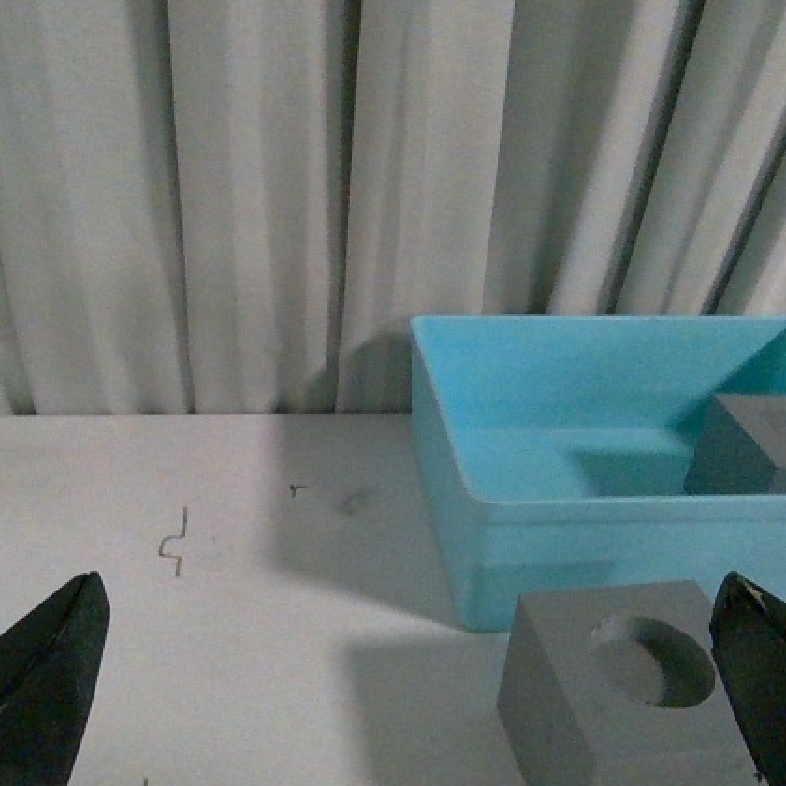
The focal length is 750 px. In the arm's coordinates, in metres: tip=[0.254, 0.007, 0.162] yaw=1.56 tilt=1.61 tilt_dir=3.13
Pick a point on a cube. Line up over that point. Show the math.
Cube: pixel (637, 770)
Going straight down, the gripper lands: below the picture
Gap right in the picture ≈ 0.114 m
Gap up in the picture ≈ 0.104 m
Picture right, in the arm's axes = (cos(yaw), sin(yaw)) = (cos(1.56), sin(1.56)) = (0.011, 1.000)
Picture up, in the arm's axes = (-sin(yaw), cos(yaw)) = (-1.000, 0.011)
Move = gap right × picture right + gap up × picture up = 0.114 × (0.011, 1.000) + 0.104 × (-1.000, 0.011) = (-0.103, 0.115) m
New position = tip + move = (0.254, 0.007) + (-0.103, 0.115) = (0.151, 0.122) m
Length of the move = √((-0.103)² + 0.115²) = 0.154 m
Lined up to begin with (within 0.02 m)? 0.154 ≥ 0.02, so no
